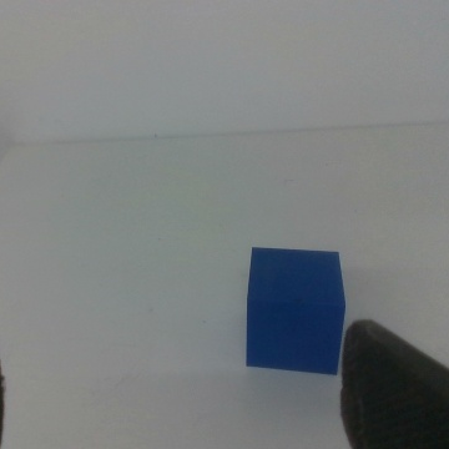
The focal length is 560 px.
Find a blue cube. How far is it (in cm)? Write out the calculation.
Location: (296, 291)
Edges: (291, 369), (300, 251)
Size in pixels = √((300 − 291)² + (369 − 251)²) = 118 px
Physical size ≈ 6.8 cm
Distance from the camera = focal length × physical size ÷ size in pixels = 560 × 6.8 ÷ 118 = 32.3 cm
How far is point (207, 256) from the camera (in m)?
0.44
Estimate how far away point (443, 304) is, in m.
0.36
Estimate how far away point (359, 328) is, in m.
0.11
